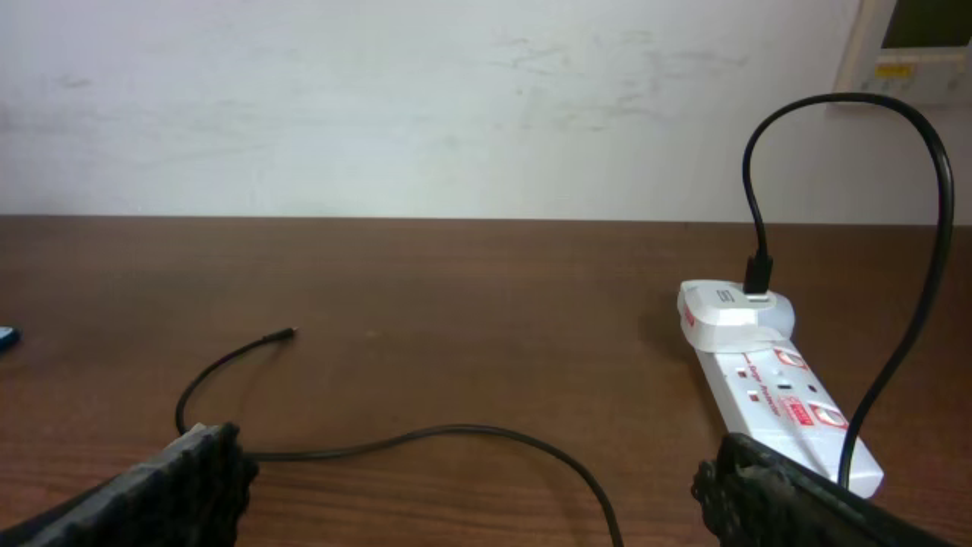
Prompt: Left or right: where is the white elongated power strip relative to the jaws?
Response: Right.

Prompt: How far ahead, along the approach direction, is the white elongated power strip from the gripper fingers?
Response: 16.8 cm.

